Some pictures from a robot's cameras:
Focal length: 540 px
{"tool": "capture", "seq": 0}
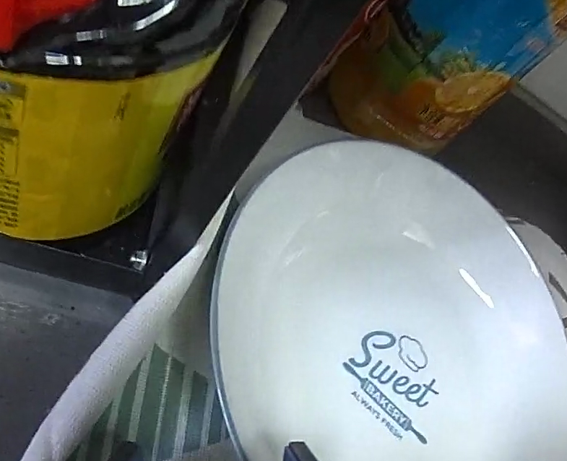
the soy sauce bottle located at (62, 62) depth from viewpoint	11 centimeters.
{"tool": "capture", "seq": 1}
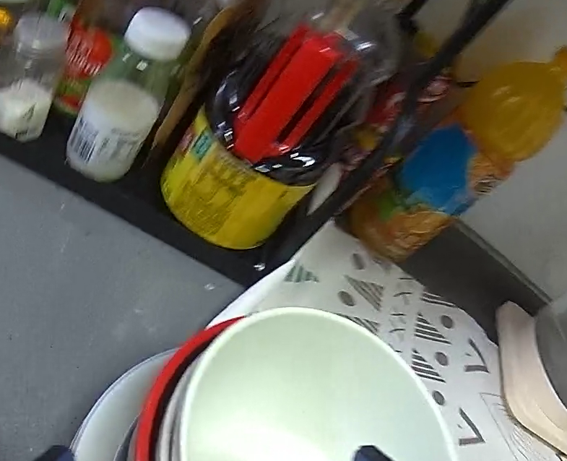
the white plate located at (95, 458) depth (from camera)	23 centimeters.
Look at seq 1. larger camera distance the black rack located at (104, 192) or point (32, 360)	The black rack located at (104, 192).
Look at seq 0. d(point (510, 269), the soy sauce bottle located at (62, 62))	24 centimeters.
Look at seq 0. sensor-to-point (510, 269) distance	27 centimeters.
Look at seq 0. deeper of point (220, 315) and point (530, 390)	Point (530, 390).
